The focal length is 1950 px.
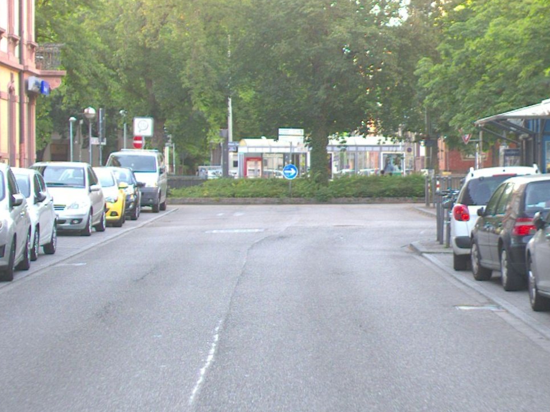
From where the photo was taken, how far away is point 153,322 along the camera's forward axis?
19834 mm

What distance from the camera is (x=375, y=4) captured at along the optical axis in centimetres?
7968

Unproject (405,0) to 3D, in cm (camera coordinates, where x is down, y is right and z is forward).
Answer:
(-831, 530, 7892)

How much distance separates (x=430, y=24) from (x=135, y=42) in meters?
12.1

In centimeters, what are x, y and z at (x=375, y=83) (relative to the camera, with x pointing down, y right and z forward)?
(-488, 402, 7791)

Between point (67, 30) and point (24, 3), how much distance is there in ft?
32.2

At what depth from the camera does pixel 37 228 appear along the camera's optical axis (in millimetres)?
27000

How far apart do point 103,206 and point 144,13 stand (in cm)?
3739

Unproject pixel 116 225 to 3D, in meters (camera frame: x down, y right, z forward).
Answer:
(0.45, -3.61, 44.87)

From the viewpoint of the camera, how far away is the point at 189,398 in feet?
44.1

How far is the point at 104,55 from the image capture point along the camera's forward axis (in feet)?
235

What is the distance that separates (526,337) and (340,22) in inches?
2360

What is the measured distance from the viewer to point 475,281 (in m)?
26.9

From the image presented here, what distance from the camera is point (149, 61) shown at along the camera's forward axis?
78626 mm

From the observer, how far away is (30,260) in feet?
86.7

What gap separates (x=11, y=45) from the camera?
2297 inches

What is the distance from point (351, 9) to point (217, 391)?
2574 inches
